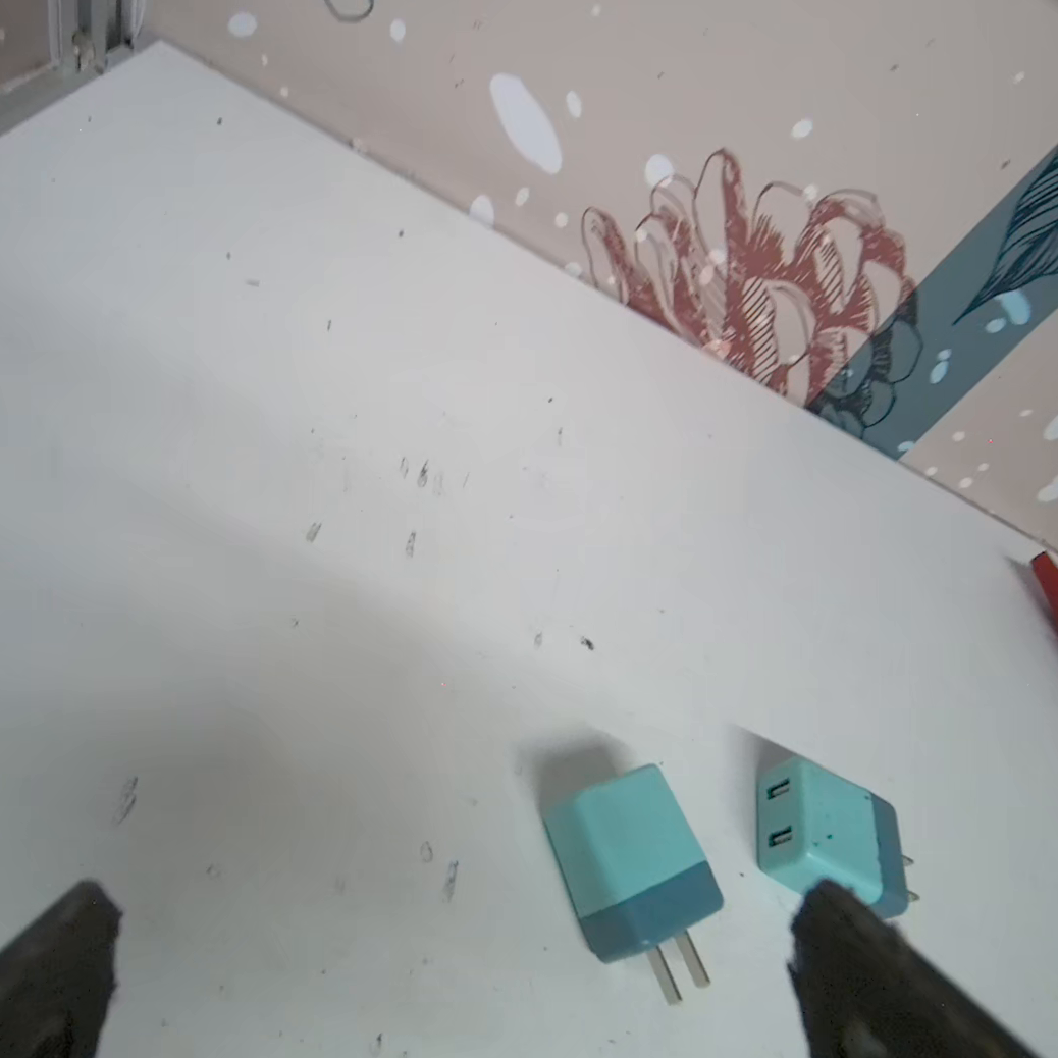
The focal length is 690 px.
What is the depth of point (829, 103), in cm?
40.6
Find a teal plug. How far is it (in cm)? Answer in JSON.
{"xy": [631, 864], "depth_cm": 21.3}
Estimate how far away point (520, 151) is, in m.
0.46
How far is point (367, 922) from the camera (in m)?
0.20
